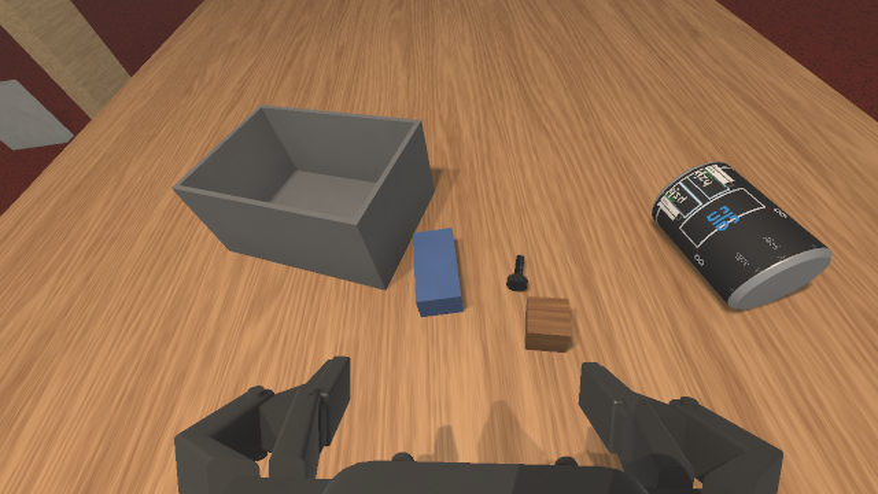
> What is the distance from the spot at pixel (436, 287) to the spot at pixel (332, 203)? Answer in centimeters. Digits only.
19.6
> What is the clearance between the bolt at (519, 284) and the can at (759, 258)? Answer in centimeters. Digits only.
12.7
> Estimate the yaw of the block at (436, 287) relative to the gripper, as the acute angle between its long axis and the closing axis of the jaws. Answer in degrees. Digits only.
84
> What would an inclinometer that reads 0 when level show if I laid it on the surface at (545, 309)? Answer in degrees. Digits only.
0
